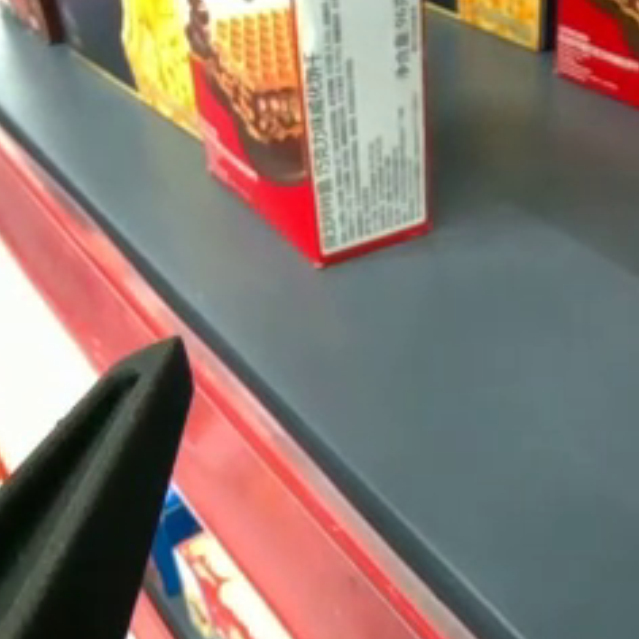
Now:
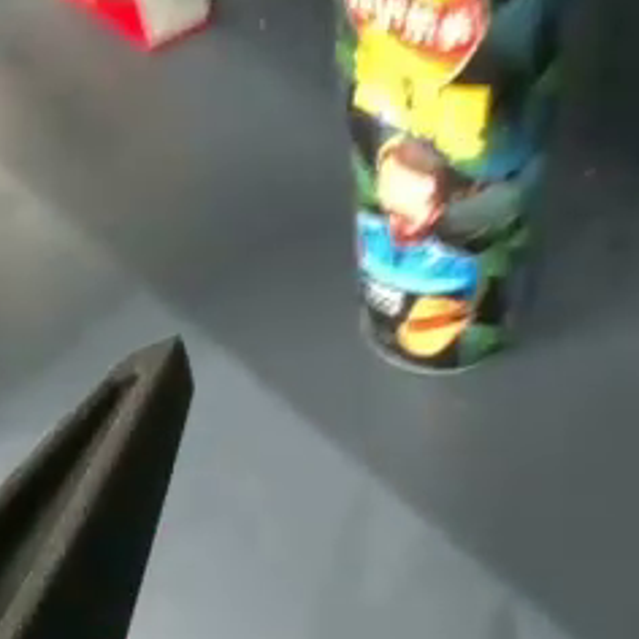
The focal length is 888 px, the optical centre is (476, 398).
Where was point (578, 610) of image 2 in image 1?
out of view
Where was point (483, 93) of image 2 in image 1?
out of view
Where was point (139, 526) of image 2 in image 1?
on the gripper
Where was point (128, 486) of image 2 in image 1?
on the gripper
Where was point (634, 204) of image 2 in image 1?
out of view
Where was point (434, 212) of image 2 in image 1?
out of view
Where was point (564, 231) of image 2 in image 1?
out of view
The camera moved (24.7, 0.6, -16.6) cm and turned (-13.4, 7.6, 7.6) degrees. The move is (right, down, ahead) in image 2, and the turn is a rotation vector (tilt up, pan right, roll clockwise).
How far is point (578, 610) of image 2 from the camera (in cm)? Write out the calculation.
Match in image 1: out of view, so can't triangulate
Depth by eye ≈ 30.5 cm
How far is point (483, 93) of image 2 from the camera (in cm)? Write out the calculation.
Match in image 1: out of view, so can't triangulate
Depth by eye ≈ 25.4 cm
